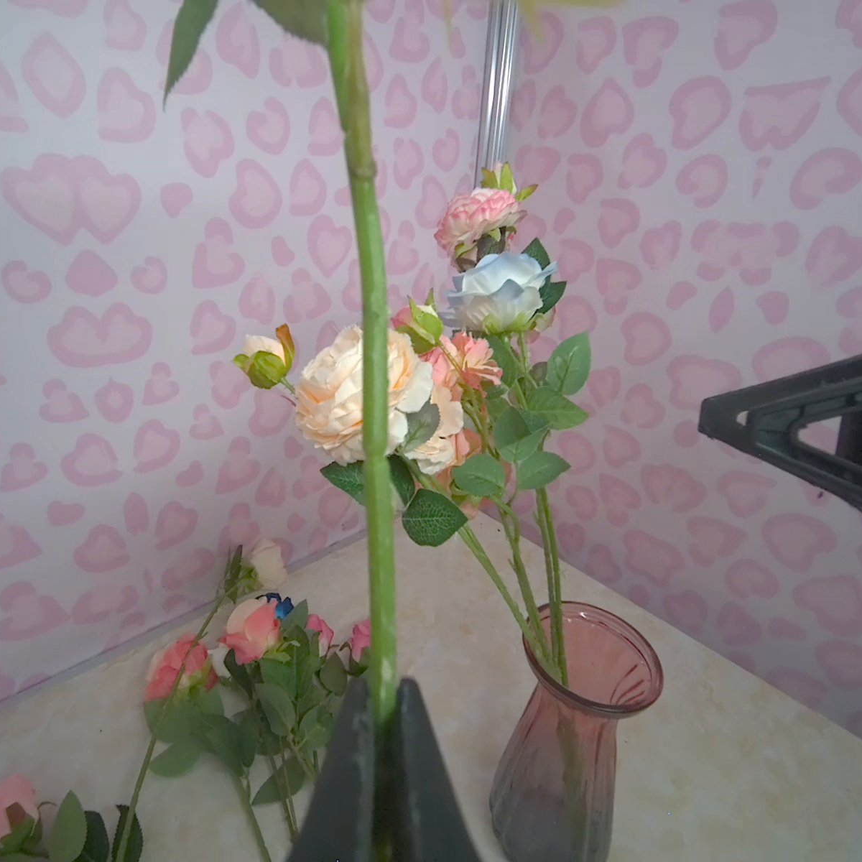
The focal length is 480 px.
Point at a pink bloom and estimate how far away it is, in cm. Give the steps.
Location: (486, 210)
Edge pixels: (435, 236), (514, 197)
Size in pixels = √((514 − 435)² + (236 − 197)²) = 88 px
Physical size ≈ 7.0 cm
Distance = focal length × physical size ÷ size in pixels = 480 × 7.0 ÷ 88 = 38.2 cm
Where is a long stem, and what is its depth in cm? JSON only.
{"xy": [199, 636], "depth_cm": 58.6}
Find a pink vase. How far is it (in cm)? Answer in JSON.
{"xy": [558, 764], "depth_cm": 38.1}
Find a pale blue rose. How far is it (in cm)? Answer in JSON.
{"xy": [496, 300], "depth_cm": 34.9}
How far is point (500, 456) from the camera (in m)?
0.343
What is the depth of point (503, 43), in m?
0.726
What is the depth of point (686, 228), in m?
0.628
